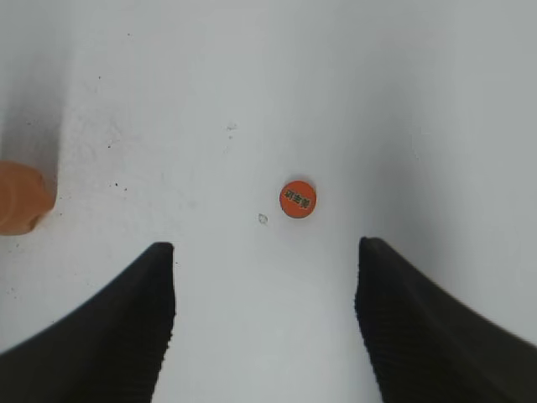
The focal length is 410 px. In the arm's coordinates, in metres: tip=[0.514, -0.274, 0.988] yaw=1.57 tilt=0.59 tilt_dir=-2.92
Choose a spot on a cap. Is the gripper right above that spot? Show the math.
Cap: pixel (298, 197)
Where the gripper would land: (299, 257)
Error right in the picture ≈ 0.000 m
Error up in the picture ≈ 0.045 m
Picture right, in the arm's axes = (cos(yaw), sin(yaw)) = (cos(1.57), sin(1.57)) = (0.001, 1.000)
Picture up, in the arm's axes = (-sin(yaw), cos(yaw)) = (-1.000, 0.001)
Move = error right × picture right + error up × picture up = 0.000 × (0.001, 1.000) + 0.045 × (-1.000, 0.001) = (-0.045, 0.000) m
Goal = tip + move = (0.514, -0.274) + (-0.045, 0.000) = (0.469, -0.274) m
Length of the move = √((-0.045)² + 0.000²) = 0.045 m
Lined up (within 0.02 m)? 0.045 ≥ 0.02, so no
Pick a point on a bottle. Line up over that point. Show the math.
Bottle: pixel (22, 197)
Where the gripper would land: (299, 257)
Error right in the picture ≈ -0.214 m
Error up in the picture ≈ 0.048 m
Picture right, in the arm's axes = (cos(yaw), sin(yaw)) = (cos(1.57), sin(1.57)) = (0.001, 1.000)
Picture up, in the arm's axes = (-sin(yaw), cos(yaw)) = (-1.000, 0.001)
Move = error right × picture right + error up × picture up = -0.214 × (0.001, 1.000) + 0.048 × (-1.000, 0.001) = (-0.048, -0.214) m
Goal = tip + move = (0.514, -0.274) + (-0.048, -0.214) = (0.466, -0.488) m
Length of the move = √((-0.048)² + (-0.214)²) = 0.219 m
Lined up before moving (within 0.02 m)? 0.219 ≥ 0.02, so no
